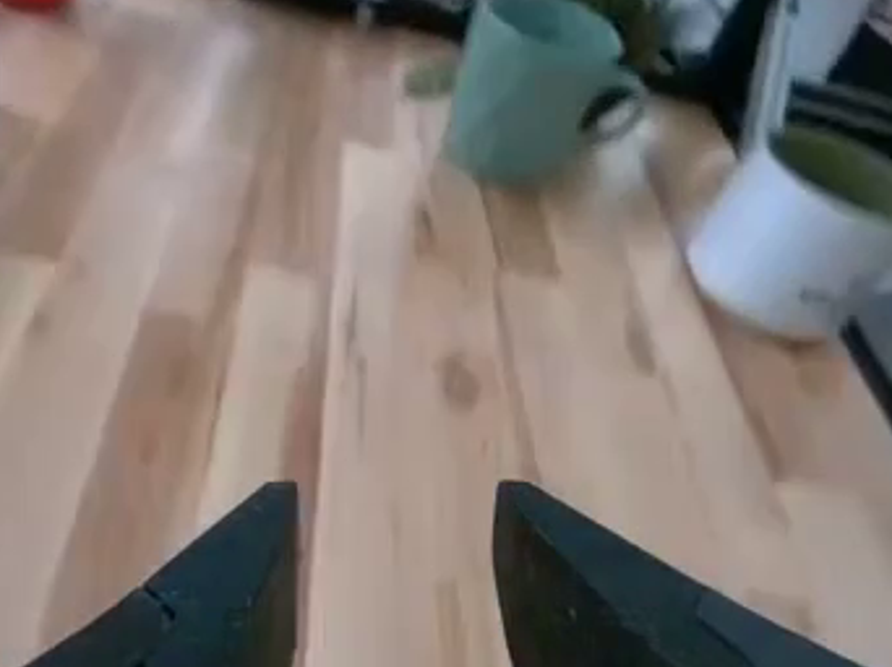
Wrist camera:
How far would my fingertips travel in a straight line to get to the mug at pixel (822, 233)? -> 41.9 cm.
